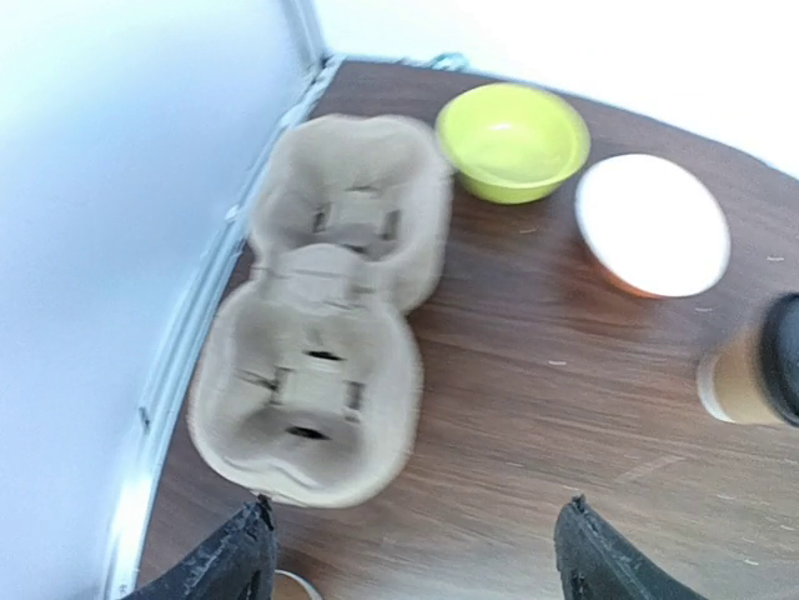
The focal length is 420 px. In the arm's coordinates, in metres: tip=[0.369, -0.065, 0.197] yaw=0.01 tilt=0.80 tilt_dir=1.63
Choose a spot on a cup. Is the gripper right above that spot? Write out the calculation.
Cup: pixel (747, 381)
Where the gripper would land: (434, 488)
Gap right in the image ≈ 0.205 m
Gap up in the image ≈ 0.048 m
Image right, in the arm's axes = (cos(yaw), sin(yaw)) = (cos(0.01), sin(0.01)) = (1.000, 0.010)
Image up, in the arm's axes = (-sin(yaw), cos(yaw)) = (-0.010, 1.000)
Move = gap right × image right + gap up × image up = 0.205 × (1.000, 0.010) + 0.048 × (-0.010, 1.000) = (0.205, 0.050) m
New position = tip + move = (0.369, -0.065) + (0.205, 0.050) = (0.574, -0.015) m
Distance to move = √(0.205² + 0.050²) = 0.211 m
Lined up (within 0.02 m)? 0.211 ≥ 0.02, so no
